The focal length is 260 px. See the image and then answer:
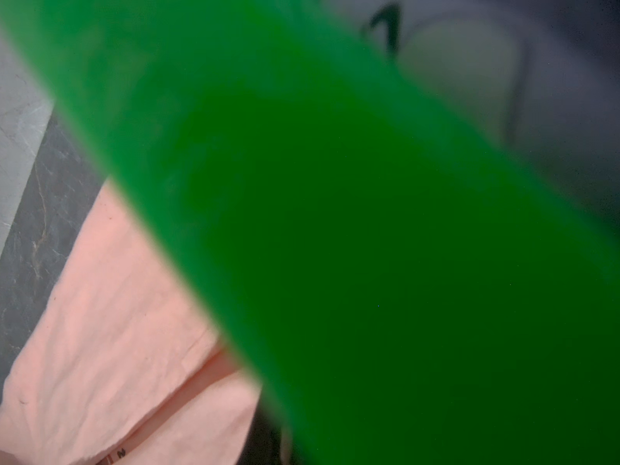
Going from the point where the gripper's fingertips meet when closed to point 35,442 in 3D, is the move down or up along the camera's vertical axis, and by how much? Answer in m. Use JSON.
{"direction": "down", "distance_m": 0.174}

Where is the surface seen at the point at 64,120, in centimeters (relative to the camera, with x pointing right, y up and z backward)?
(-18.8, 8.1, -18.5)

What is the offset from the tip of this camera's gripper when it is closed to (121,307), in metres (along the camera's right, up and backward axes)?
(-0.124, 0.001, -0.078)

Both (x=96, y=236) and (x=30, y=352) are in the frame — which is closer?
(x=96, y=236)

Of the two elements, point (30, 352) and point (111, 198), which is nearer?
point (111, 198)

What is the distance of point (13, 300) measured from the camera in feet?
0.87

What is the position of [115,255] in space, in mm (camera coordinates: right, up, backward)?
(-138, -15, -174)

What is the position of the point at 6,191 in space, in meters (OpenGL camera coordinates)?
(-0.322, 0.041, -0.250)

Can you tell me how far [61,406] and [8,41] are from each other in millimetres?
293

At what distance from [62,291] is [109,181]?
10.7 cm

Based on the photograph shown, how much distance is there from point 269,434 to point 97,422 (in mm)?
236

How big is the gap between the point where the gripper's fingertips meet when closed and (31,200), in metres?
0.29

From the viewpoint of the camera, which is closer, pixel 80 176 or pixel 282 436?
pixel 282 436

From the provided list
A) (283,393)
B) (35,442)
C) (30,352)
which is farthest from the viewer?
(35,442)

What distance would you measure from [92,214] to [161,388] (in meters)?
0.13

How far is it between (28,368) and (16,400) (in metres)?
0.07

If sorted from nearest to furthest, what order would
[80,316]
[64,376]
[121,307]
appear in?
1. [121,307]
2. [80,316]
3. [64,376]

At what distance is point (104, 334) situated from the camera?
0.18m

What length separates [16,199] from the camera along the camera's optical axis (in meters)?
0.24

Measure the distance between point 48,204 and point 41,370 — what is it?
0.519ft

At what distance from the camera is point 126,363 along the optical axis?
17.4 cm

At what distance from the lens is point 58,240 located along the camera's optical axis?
0.21 m

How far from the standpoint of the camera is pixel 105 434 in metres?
0.20

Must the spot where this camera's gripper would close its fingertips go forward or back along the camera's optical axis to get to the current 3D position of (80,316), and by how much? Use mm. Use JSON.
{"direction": "forward", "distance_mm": 102}

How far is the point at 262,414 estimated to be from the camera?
0.07 metres

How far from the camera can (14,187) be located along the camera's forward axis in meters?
0.25

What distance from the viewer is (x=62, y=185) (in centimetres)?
19.7
